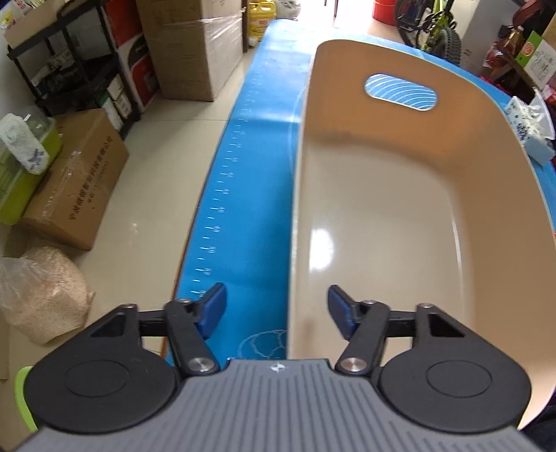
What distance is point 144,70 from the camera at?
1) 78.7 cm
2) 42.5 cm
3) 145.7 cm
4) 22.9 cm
1) 78.7 cm
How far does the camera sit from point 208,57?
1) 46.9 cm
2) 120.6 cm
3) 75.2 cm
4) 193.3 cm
3) 75.2 cm
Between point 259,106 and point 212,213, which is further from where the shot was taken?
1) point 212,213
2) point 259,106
2) point 259,106
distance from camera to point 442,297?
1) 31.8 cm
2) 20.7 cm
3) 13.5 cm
2) 20.7 cm
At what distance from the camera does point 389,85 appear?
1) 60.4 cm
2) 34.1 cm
2) 34.1 cm
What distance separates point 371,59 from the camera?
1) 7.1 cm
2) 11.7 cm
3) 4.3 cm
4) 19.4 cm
4) 19.4 cm
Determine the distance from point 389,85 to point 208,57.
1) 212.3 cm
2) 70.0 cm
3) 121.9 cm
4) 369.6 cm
2) 70.0 cm
